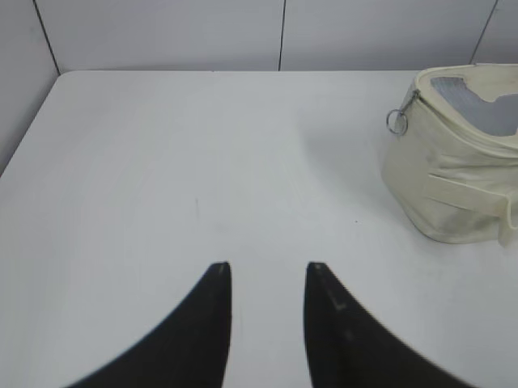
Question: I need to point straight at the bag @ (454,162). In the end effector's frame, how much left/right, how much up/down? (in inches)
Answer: right 7.1 / down 1.7

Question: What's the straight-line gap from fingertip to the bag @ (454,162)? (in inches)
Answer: 12.7

